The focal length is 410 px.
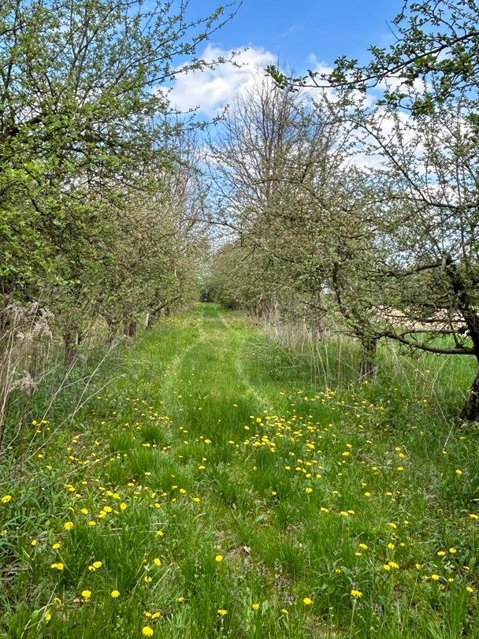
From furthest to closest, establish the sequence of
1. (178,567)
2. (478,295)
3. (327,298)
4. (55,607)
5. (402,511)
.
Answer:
1. (327,298)
2. (478,295)
3. (402,511)
4. (178,567)
5. (55,607)

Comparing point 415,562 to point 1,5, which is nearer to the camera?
point 415,562

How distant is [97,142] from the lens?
4197mm

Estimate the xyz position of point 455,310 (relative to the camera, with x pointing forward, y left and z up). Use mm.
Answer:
(4878, -2470, 127)

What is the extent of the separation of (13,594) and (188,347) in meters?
8.90

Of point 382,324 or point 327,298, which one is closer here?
point 382,324

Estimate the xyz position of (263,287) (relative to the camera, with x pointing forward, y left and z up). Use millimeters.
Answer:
(8694, -493, 702)

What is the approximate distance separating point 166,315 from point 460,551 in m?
16.2

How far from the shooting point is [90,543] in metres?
2.69

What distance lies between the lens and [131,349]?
9.87 metres

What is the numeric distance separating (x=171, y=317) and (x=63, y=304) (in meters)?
14.0

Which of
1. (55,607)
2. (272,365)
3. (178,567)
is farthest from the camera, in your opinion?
(272,365)

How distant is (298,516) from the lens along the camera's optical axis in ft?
11.1

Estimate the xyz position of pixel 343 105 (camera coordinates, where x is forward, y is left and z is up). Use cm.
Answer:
(426, -110, 227)

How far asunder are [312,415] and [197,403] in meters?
1.57

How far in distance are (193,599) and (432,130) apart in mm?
5284

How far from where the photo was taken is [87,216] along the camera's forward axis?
3.95 m

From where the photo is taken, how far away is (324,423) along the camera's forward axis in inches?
211

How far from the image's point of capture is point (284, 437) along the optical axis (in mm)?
4696

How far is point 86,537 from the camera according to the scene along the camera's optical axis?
2.72m

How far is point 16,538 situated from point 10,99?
141 inches

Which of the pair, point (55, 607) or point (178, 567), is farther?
point (178, 567)

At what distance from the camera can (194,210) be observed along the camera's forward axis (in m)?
15.2
